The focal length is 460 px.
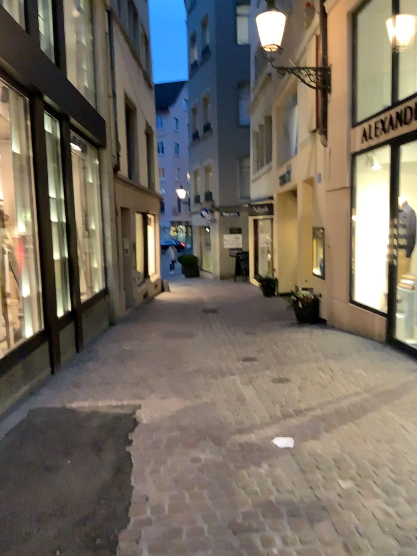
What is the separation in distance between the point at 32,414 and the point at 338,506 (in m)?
2.53

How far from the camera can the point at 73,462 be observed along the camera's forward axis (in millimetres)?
2924

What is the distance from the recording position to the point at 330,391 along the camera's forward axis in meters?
4.21

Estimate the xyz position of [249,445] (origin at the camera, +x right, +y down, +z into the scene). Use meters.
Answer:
(0.28, 1.17, 3.12)

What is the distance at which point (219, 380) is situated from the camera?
4.74 metres

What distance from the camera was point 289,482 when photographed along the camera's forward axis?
2.63m

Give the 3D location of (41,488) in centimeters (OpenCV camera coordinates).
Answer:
(-94, 122, 261)

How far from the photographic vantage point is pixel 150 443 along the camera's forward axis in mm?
3193

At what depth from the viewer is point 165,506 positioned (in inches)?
94.7

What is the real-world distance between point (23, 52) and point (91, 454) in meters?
3.41

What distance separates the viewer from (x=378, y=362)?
16.2ft

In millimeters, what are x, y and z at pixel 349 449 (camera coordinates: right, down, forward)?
(936, 1170, 3045)

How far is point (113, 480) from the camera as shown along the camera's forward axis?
2699 millimetres

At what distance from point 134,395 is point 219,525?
2184mm

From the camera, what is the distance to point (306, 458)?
293 centimetres
